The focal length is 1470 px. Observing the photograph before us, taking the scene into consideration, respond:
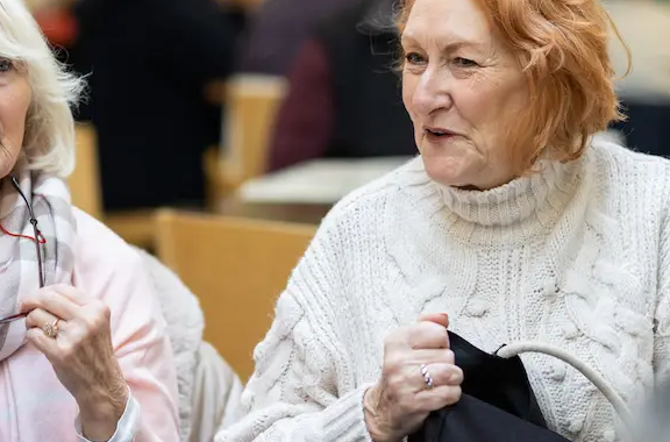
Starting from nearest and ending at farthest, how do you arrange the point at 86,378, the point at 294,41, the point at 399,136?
1. the point at 86,378
2. the point at 399,136
3. the point at 294,41

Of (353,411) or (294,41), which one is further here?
(294,41)

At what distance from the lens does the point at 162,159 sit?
223 inches

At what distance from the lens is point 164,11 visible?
560cm

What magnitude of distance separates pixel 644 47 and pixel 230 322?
2071 mm

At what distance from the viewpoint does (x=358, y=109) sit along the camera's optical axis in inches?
168

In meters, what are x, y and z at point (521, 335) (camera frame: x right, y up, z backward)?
(0.27, -0.16, -2.14)

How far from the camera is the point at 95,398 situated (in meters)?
2.03

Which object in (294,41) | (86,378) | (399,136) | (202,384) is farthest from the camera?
(294,41)

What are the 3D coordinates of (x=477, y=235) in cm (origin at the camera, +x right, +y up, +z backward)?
(21, -2, -220)

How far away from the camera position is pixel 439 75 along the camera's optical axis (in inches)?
85.7

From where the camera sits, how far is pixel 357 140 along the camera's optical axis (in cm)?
428

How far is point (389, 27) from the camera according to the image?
2.98 metres

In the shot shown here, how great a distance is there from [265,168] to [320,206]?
3.49ft

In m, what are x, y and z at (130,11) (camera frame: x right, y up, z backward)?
(-0.77, 0.80, -5.57)

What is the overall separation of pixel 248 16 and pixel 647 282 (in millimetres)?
5668

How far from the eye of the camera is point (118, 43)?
559 centimetres

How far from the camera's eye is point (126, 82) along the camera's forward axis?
5602 mm

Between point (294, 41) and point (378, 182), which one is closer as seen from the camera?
point (378, 182)

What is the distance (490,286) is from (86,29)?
373 centimetres

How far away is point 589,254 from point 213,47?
373cm

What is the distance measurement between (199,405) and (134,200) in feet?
10.6

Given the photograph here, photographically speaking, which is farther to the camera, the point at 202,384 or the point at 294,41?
the point at 294,41
